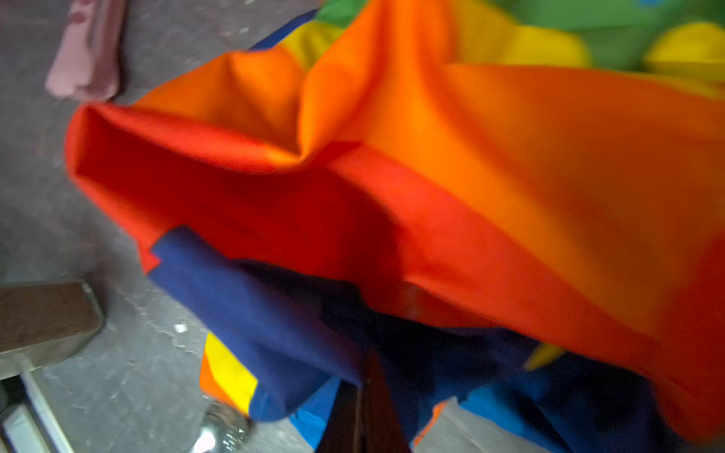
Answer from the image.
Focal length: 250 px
Where along the depth axis is the spot at [456, 424], counting from the camera? (Unit: cm) Digits only.
17.1
For the log: distance between the spot at [456, 424] and the spot at [101, 379]? (Unit: cm) Digits only.
27.8
Taking depth into account, what's the distance between the spot at [233, 418] and the spot at [107, 287]? (Unit: cm) Digits only.
15.2
